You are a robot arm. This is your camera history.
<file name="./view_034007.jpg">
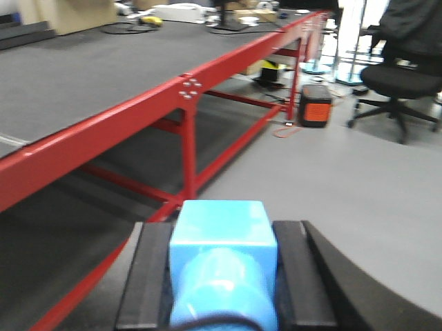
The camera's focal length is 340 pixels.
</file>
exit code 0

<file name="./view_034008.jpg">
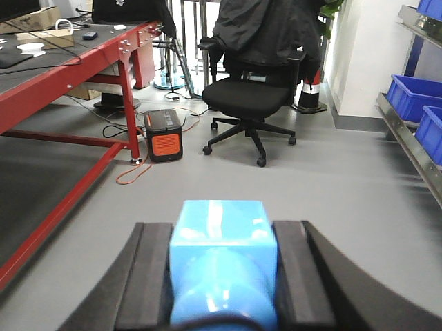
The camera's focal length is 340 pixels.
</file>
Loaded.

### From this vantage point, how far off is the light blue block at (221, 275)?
0.08 metres.

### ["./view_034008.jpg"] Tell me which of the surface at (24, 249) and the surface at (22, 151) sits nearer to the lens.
The surface at (24, 249).

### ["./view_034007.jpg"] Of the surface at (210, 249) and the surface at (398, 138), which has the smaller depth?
The surface at (210, 249).

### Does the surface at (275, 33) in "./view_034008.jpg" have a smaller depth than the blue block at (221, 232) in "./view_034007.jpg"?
No.

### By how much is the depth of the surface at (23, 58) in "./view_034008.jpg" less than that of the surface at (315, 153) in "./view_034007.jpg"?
0.89 metres.

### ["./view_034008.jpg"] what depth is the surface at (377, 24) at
2.20 metres.

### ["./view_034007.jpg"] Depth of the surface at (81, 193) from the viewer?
1.92 metres.

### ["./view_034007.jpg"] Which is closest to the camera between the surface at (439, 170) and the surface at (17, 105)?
The surface at (17, 105).

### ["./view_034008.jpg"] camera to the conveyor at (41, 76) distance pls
1.28 metres.

